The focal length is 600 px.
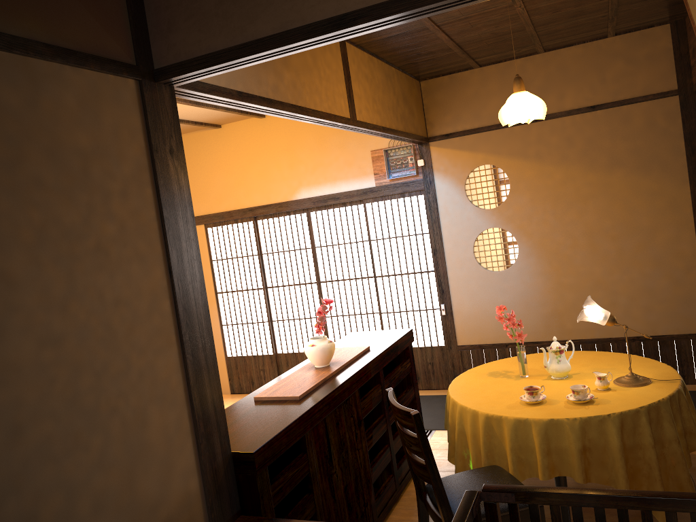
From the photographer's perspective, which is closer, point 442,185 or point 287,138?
point 442,185

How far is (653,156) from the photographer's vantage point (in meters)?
5.10

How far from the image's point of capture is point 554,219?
5.46 metres

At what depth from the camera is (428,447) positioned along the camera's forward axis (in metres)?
2.62

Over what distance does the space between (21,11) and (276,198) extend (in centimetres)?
477

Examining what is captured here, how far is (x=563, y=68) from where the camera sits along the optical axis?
17.4ft

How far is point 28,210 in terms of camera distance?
1.72m

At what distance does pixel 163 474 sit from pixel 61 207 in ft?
3.18

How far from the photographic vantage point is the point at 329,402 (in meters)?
3.04

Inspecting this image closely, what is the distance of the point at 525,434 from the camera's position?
308 centimetres

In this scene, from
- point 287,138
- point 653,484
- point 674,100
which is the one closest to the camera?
point 653,484

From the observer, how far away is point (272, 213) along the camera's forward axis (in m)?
6.63

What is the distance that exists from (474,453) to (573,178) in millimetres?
2975

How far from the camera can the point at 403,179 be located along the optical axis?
596cm

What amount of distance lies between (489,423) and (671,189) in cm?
305

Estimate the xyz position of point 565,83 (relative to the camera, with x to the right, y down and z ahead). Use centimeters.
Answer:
(191, -141, 531)

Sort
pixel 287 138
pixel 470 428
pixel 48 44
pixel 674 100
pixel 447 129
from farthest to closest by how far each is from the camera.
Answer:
1. pixel 287 138
2. pixel 447 129
3. pixel 674 100
4. pixel 470 428
5. pixel 48 44

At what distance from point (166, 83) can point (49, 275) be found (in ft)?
2.98

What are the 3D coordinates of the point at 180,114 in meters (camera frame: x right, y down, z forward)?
(-1.63, -1.25, 5.85)

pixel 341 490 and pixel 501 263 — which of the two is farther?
pixel 501 263

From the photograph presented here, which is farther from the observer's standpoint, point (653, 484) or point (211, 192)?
point (211, 192)

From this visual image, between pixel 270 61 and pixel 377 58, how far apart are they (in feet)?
5.83

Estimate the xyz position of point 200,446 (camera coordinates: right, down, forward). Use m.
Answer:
(-0.55, 0.76, 2.26)
